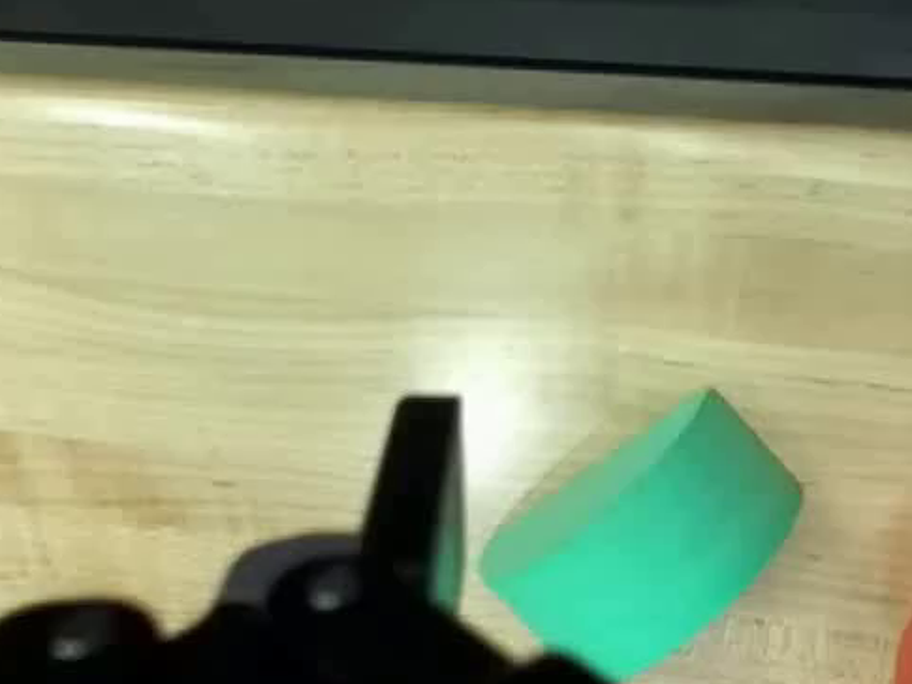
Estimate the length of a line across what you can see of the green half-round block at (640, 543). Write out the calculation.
Real size ~ 7.0 cm
Edge pixels: (536, 632), (762, 442)
Apparent size = sqrt((762 - 536)**2 + (632 - 442)**2) = 295 px
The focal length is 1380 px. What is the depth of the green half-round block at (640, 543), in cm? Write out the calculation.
Depth = focal length * real size / apparent size = 1380 * 7.0 / 295 = 32.7 cm
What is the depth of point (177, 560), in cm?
40.3
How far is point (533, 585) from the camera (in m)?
0.33
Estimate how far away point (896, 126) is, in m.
0.30
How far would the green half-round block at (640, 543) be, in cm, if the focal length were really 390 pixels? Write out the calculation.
Depth = focal length * real size / apparent size = 390 * 7.0 / 295 = 9.3 cm
